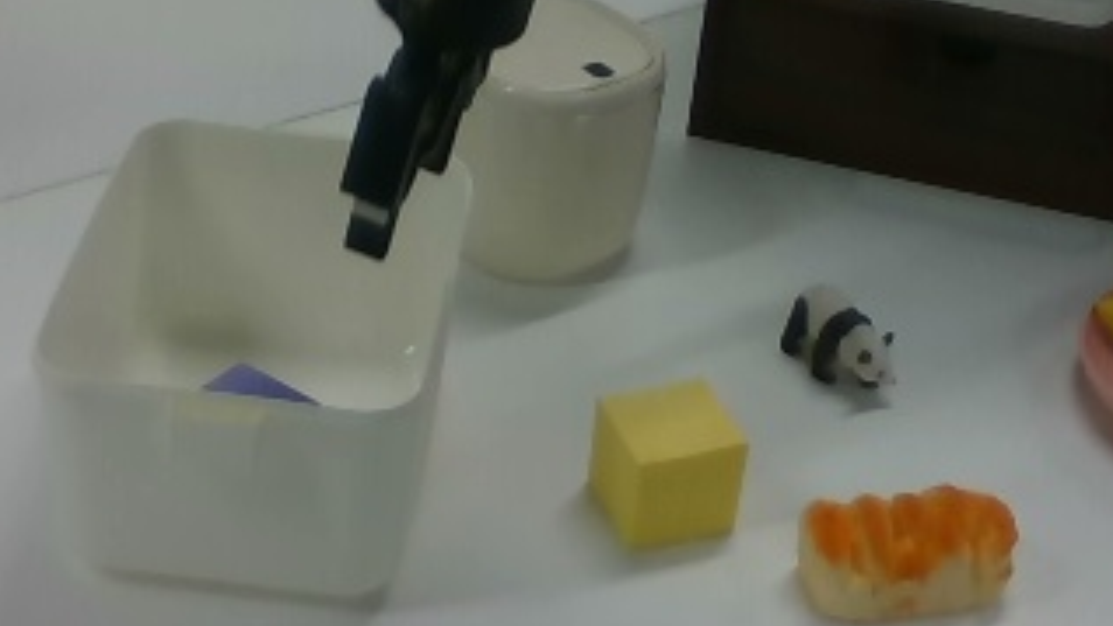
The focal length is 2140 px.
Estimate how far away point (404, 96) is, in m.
0.954
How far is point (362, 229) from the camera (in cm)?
101.0
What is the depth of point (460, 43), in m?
0.970
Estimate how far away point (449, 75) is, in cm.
99.7
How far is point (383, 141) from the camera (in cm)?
96.4
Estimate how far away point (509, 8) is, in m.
0.967
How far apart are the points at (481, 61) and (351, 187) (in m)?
0.094
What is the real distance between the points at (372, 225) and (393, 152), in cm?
5.5
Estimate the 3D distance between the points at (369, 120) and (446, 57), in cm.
4.9
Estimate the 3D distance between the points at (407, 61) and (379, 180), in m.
0.056
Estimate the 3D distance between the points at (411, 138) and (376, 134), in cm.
1.6
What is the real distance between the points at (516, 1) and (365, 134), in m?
0.091
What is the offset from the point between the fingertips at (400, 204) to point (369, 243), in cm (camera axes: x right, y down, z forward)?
-1.1, 1.9, -5.2
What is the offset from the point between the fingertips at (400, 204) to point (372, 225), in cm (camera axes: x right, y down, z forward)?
-0.9, 1.1, -5.8
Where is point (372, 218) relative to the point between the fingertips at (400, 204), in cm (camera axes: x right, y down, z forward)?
-0.9, 0.7, -6.0
